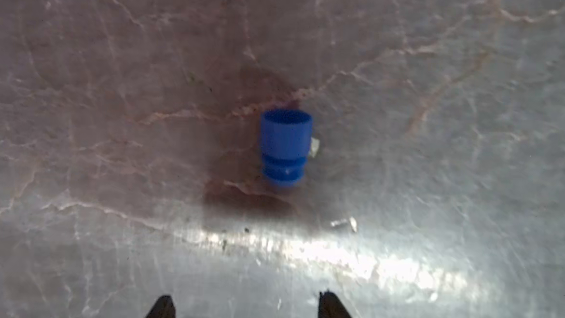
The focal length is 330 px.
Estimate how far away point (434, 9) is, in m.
0.094
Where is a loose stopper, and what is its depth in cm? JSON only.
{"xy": [287, 146], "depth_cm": 9.4}
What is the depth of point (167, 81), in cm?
10.7
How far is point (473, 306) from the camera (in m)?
0.115
